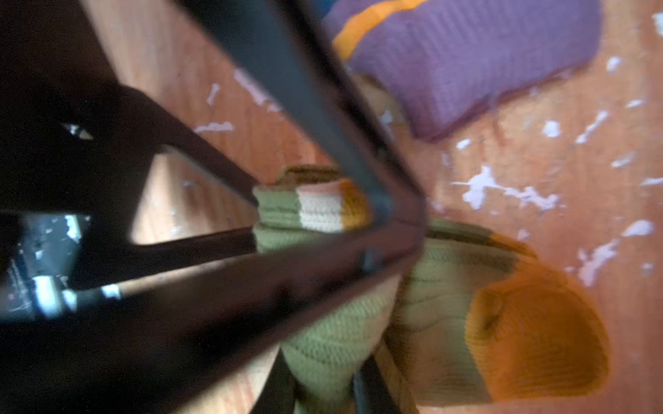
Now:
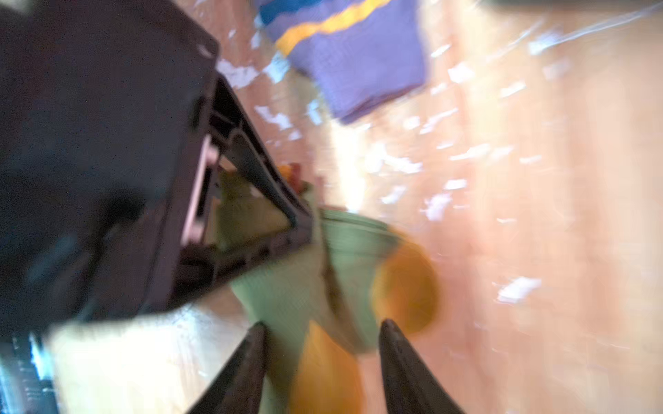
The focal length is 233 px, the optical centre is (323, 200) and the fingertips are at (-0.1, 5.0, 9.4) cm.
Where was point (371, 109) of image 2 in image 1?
[480, 113]
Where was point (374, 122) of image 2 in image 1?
[485, 132]
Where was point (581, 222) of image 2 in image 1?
out of view
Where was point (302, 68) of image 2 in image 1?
[370, 73]
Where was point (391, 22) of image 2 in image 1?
out of view
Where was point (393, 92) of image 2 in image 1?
[529, 81]
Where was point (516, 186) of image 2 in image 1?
out of view
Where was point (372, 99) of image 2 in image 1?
[487, 101]
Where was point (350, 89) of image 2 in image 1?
[450, 91]
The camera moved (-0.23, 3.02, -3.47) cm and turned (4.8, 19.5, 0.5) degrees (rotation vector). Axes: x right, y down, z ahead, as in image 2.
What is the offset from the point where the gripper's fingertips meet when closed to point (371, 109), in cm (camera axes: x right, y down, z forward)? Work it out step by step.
Match in image 1: (480, 113)
Lens distortion: small
With the camera's turn undone = (480, 113) rotated by (-4.8, -19.5, -0.5) degrees = (380, 144)
Parallax in y = 144 - 109 = 35 px
Pixels from centre = 144 - 200 = -56 px
Depth = (focal length * move down - pixels from centre * move ahead) / parallax = (233 * 3.02 - (-56) * (-3.47)) / 35 = (703.66 - 194.32) / 35 = 509.34 / 35 = 14.6 cm
Right of the camera: about 3.0 cm
Down from the camera: about -5.4 cm
Offset = (right, down, depth) - fingertips = (3.0, -5.4, 14.6) - (-0.1, 5.0, 9.4) = (3.1, -10.4, 5.2) cm
Between the fingers? no
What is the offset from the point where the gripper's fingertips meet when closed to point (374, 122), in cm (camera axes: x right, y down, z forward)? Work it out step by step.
Match in image 1: (485, 132)
Lens distortion: small
With the camera's turn undone = (485, 132) rotated by (-4.8, -19.5, -0.5) degrees = (385, 160)
Parallax in y = 160 - 122 = 38 px
Pixels from centre = 160 - 200 = -40 px
Depth = (focal length * move down - pixels from centre * move ahead) / parallax = (233 * 3.02 - (-40) * (-3.47)) / 38 = (703.66 - 138.8) / 38 = 564.86 / 38 = 14.9 cm
Right of the camera: about 3.3 cm
Down from the camera: about -4.7 cm
Offset = (right, down, depth) - fingertips = (3.3, -4.7, 14.9) - (-0.1, 5.0, 9.4) = (3.4, -9.7, 5.5) cm
Between the fingers? no
